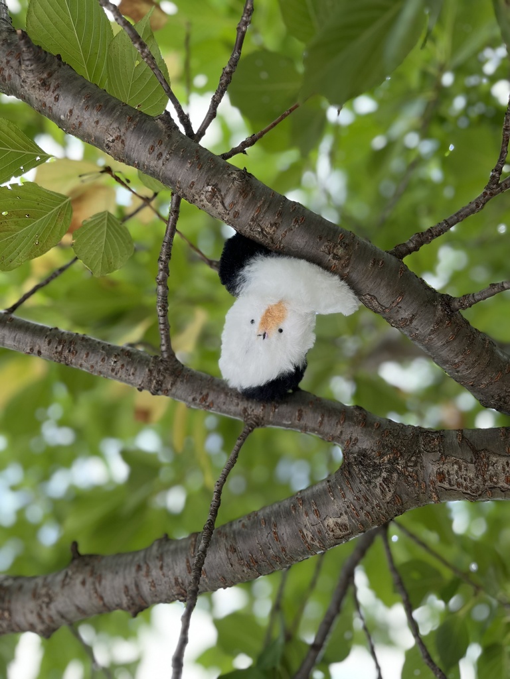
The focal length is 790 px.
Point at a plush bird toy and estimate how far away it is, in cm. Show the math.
Pixel: (273, 316)
Edges: (259, 399), (282, 255)
Apparent size = sqrt((282 - 259)**2 + (399 - 255)**2) = 146 px
Real size ~ 9.0 cm
Distance from the camera = focal length * real size / apparent size = 790 * 9.0 / 146 = 48.7 cm
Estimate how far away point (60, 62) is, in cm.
46.3
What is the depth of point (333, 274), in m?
0.465
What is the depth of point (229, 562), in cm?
52.9
